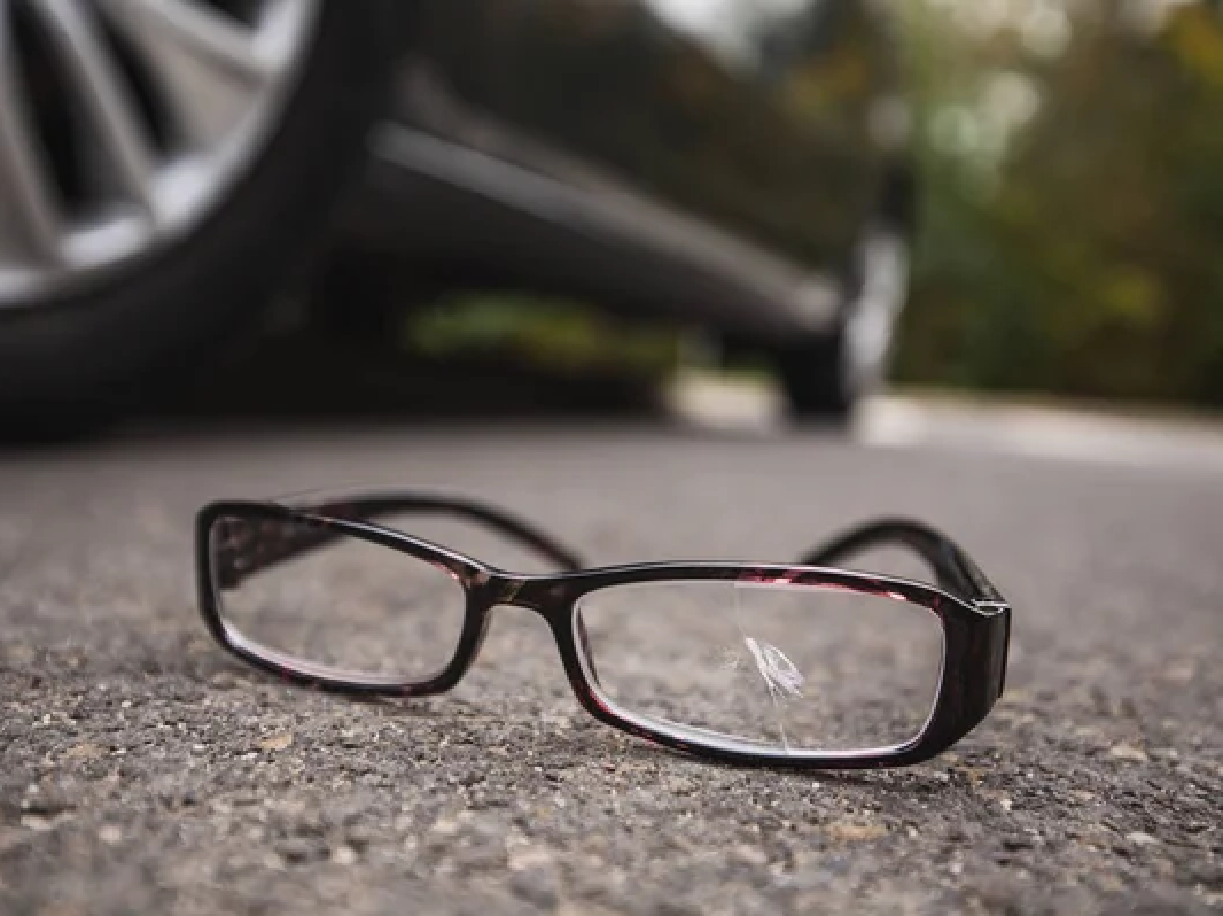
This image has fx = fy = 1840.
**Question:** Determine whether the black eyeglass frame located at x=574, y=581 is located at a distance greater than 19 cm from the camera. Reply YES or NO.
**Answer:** YES

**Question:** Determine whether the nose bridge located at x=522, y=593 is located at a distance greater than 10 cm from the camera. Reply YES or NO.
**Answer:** YES

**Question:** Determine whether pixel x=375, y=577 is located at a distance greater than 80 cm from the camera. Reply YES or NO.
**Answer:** NO

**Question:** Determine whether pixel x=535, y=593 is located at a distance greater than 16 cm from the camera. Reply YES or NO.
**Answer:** YES

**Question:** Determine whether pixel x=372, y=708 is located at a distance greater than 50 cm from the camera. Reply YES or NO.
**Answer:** NO

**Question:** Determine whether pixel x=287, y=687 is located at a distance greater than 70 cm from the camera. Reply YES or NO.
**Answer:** NO

